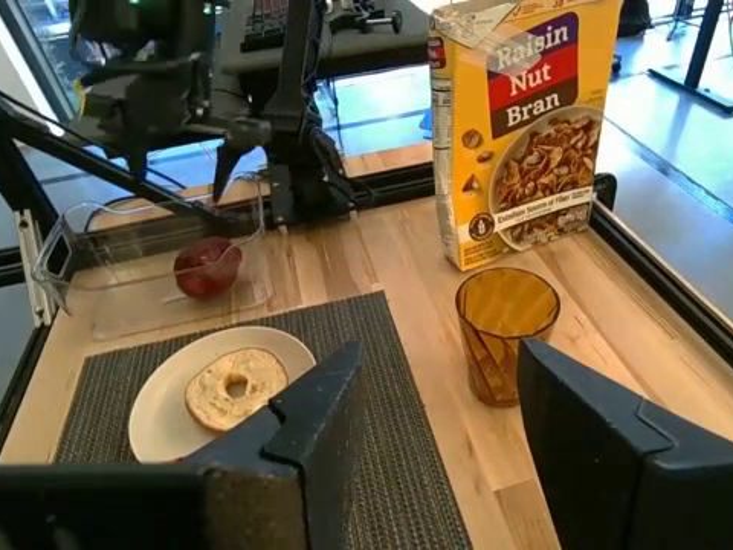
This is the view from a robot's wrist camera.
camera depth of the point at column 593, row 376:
8.2cm
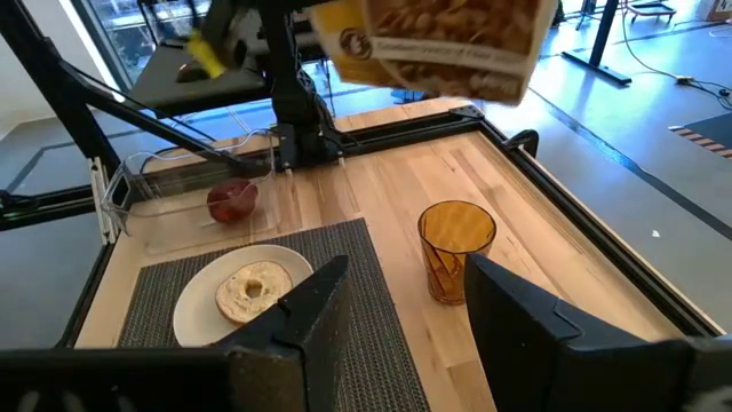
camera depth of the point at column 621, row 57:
341.6cm
